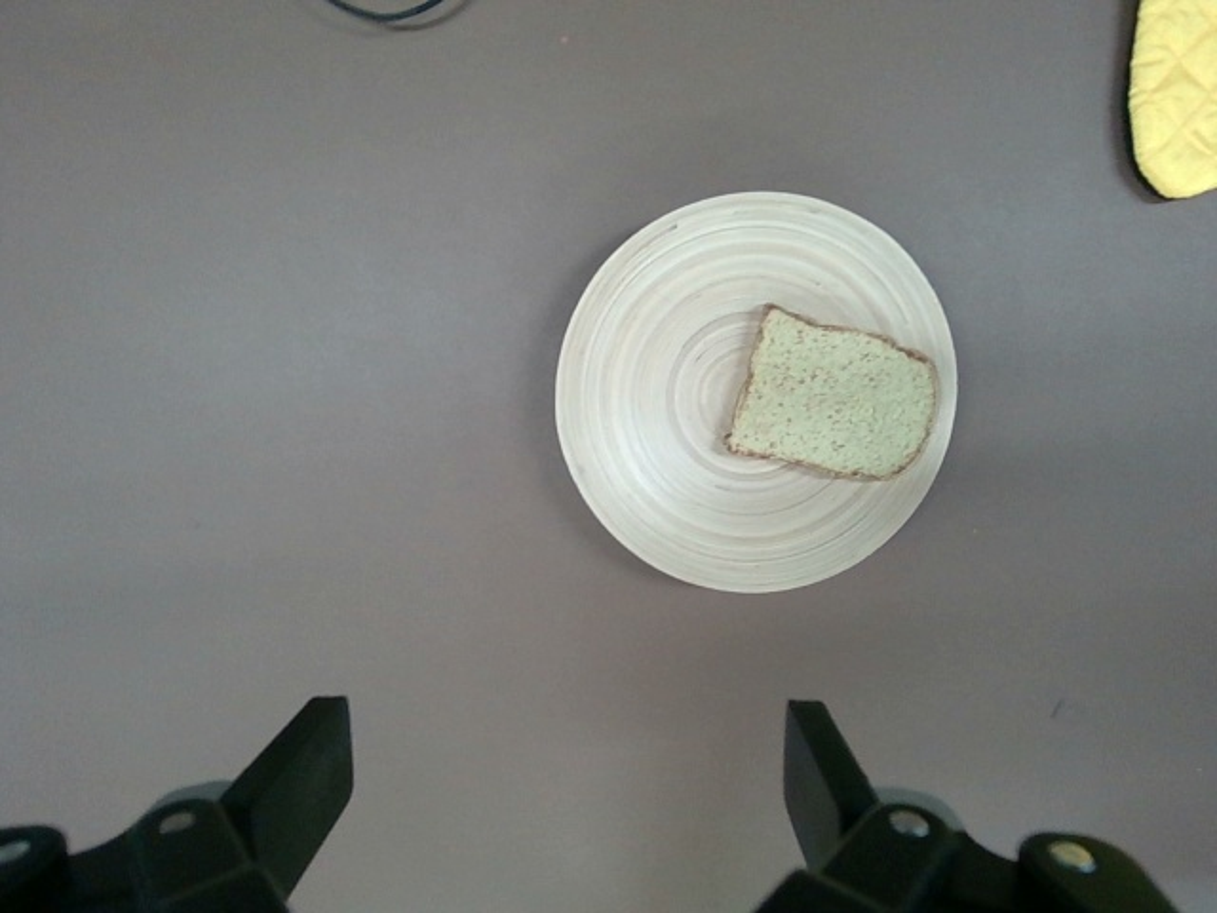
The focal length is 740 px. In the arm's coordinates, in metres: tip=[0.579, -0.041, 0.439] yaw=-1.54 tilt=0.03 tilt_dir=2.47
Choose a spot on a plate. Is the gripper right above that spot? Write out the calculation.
Plate: at (653, 366)
Going straight down, the gripper lands at: (612, 485)
Offset right in the image ≈ 0.034 m
Offset up in the image ≈ 0.092 m
Image right, in the arm's axes = (cos(yaw), sin(yaw)) = (cos(-1.54), sin(-1.54)) = (0.031, -1.000)
Image up, in the arm's axes = (-sin(yaw), cos(yaw)) = (1.000, 0.031)
Move = offset right · image right + offset up · image up = 0.034 · (0.031, -1.000) + 0.092 · (1.000, 0.031) = (0.093, -0.031) m
Goal = tip + move = (0.579, -0.041) + (0.093, -0.031) = (0.672, -0.072) m
Length of the move = √(0.093² + (-0.031)²) = 0.098 m
Lined up (within 0.02 m)? 0.098 ≥ 0.02, so no
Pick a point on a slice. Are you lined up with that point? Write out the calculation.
Slice: at (839, 400)
Going straight down, the gripper lands at: (612, 485)
Offset right in the image ≈ 0.174 m
Offset up in the image ≈ 0.064 m
Image right, in the arm's axes = (cos(yaw), sin(yaw)) = (cos(-1.54), sin(-1.54)) = (0.031, -1.000)
Image up, in the arm's axes = (-sin(yaw), cos(yaw)) = (1.000, 0.031)
Move = offset right · image right + offset up · image up = 0.174 · (0.031, -1.000) + 0.064 · (1.000, 0.031) = (0.069, -0.172) m
Goal = tip + move = (0.579, -0.041) + (0.069, -0.172) = (0.648, -0.213) m
Length of the move = √(0.069² + (-0.172)²) = 0.185 m
Lined up (within 0.02 m)? 0.185 ≥ 0.02, so no
